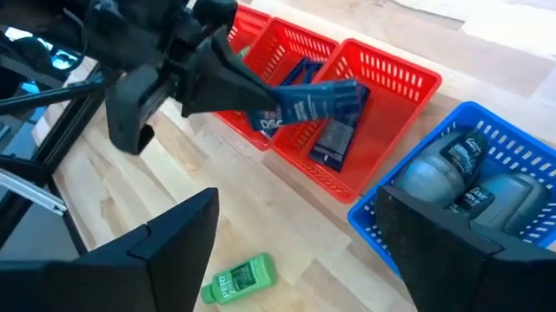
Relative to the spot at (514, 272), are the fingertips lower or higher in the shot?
higher

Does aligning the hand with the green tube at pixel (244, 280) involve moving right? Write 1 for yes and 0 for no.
0

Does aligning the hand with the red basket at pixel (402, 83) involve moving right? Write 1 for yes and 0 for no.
1

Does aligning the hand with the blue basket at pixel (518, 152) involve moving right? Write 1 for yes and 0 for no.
1

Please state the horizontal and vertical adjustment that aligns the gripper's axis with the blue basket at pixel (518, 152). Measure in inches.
right 7.7 in, down 1.0 in

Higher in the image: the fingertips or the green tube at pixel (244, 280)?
the fingertips

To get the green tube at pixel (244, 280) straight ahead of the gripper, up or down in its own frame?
down

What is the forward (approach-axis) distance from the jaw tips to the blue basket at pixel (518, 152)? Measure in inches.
5.1 in

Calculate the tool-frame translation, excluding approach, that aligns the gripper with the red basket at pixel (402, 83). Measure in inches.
right 5.0 in, up 0.8 in

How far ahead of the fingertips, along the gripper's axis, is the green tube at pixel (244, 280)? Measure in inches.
6.2 in

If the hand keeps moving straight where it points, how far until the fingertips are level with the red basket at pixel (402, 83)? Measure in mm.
219 mm

